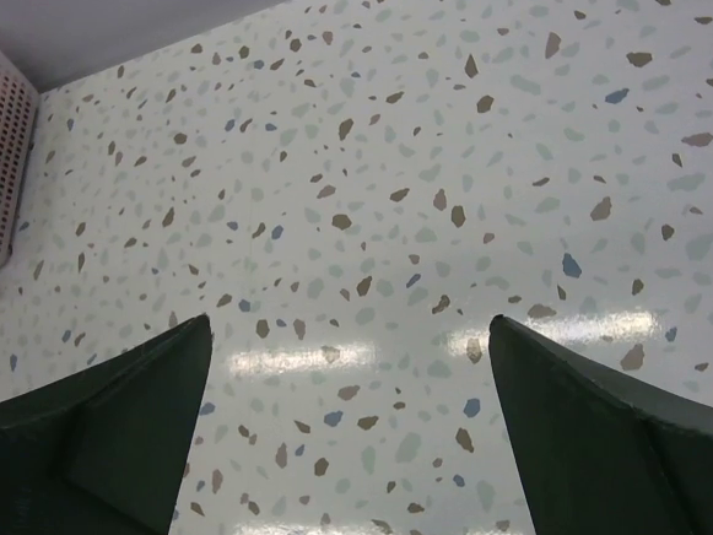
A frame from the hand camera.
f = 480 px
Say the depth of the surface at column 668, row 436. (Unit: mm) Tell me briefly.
The surface at column 668, row 436 sits 65 millimetres from the camera.
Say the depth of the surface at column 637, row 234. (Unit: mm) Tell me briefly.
The surface at column 637, row 234 sits 377 millimetres from the camera.
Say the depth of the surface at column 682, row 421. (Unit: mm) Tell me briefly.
The surface at column 682, row 421 sits 68 millimetres from the camera.
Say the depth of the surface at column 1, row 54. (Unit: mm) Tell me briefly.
The surface at column 1, row 54 sits 631 millimetres from the camera.
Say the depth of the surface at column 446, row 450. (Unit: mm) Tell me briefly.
The surface at column 446, row 450 sits 385 millimetres from the camera.
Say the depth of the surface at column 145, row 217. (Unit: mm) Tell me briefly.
The surface at column 145, row 217 sits 568 millimetres from the camera.
